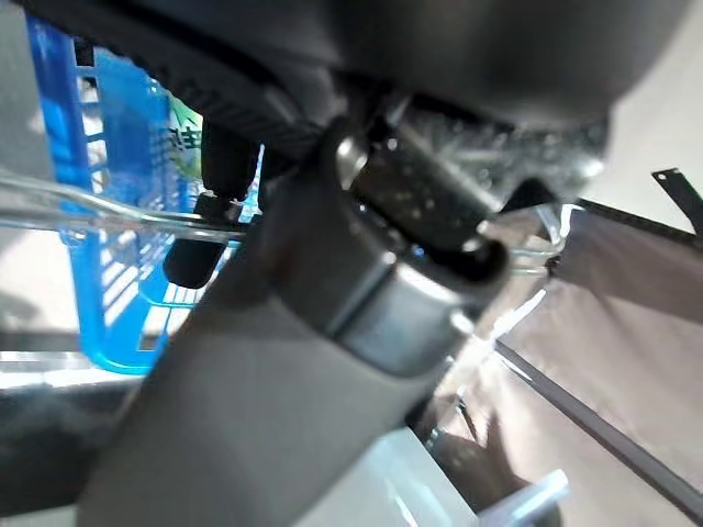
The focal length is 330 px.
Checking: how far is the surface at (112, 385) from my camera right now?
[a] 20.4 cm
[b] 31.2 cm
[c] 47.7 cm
[c]
